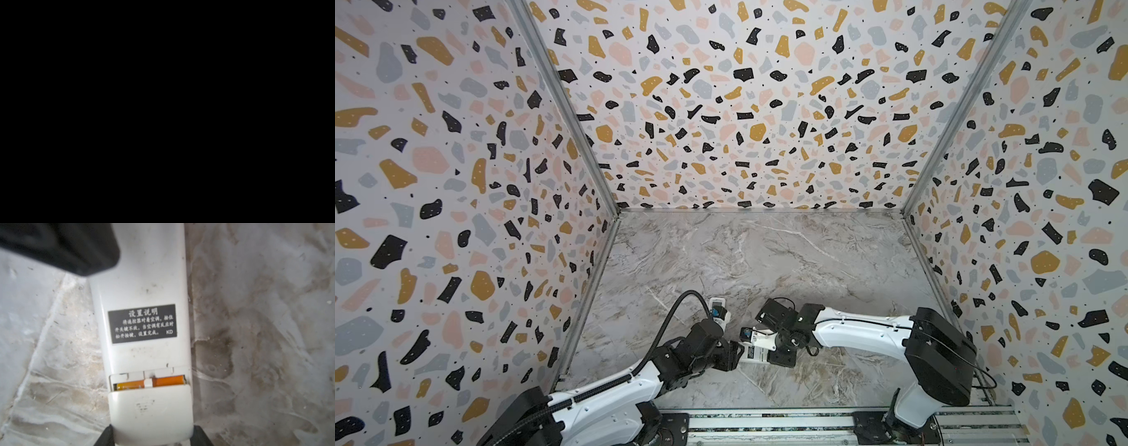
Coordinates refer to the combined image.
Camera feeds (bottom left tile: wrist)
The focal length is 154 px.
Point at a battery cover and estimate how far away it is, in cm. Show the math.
Position in the image: (151, 412)
Edge pixels: (110, 420), (192, 412)
Apparent size = √((192 - 110)² + (420 - 412)²) = 82 px
Physical size ≈ 4.7 cm
Distance from the camera = focal length × physical size / apparent size = 154 × 4.7 / 82 = 8.8 cm
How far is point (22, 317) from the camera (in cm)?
9.9
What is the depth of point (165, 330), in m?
0.09
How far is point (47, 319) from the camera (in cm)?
10.1
